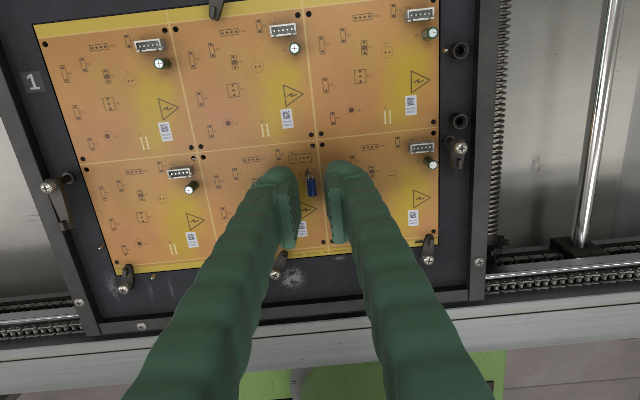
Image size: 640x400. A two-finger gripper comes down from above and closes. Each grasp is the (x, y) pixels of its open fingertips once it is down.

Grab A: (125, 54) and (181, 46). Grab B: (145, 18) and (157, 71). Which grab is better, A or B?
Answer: A

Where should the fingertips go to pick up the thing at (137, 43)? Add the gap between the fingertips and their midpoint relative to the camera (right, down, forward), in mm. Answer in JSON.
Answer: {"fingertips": [[118, 64], [187, 26]], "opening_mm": 48, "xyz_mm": [-98, -91, 222]}

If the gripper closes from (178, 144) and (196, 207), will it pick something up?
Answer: Yes

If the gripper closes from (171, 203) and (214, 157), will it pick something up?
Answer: Yes

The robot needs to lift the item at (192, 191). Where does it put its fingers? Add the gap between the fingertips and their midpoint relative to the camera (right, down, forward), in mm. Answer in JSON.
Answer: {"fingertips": [[158, 152], [207, 202]], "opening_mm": 44, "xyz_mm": [-90, -14, 249]}

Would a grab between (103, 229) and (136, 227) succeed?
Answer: No

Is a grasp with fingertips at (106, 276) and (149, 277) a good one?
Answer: Yes

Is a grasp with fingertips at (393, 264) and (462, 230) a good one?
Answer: No

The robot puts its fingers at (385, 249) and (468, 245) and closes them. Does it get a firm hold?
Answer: No

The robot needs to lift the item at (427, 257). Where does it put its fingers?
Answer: [[427, 212], [427, 280]]

